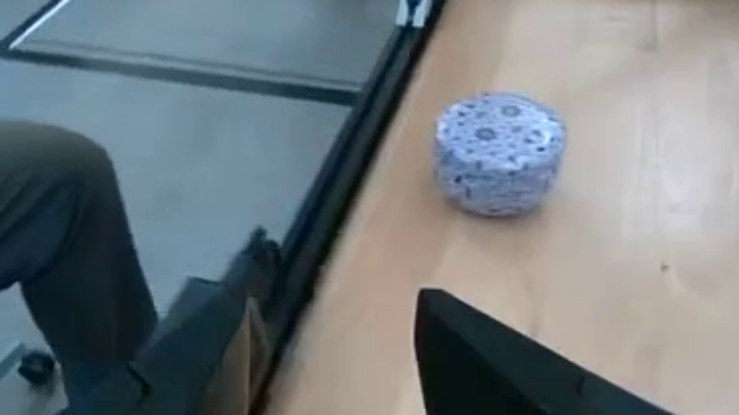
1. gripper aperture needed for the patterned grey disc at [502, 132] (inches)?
About 2.2 inches
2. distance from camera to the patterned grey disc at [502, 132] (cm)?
About 30.7 centimeters
